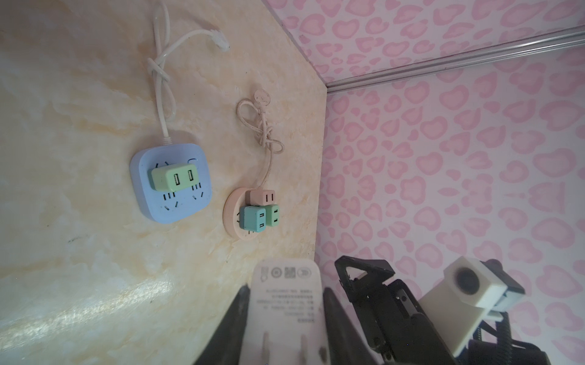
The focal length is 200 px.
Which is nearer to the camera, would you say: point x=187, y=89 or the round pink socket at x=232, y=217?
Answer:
Point x=187, y=89 is closer to the camera.
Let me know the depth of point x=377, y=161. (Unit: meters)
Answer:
Maybe 0.750 m.
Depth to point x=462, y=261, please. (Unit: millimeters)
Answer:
Estimated at 198 mm.
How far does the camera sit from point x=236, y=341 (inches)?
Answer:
It's roughly 2.6 in from the lens.
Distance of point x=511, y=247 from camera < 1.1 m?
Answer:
Yes.
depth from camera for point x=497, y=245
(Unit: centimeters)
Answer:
It's roughly 57.3 cm from the lens.
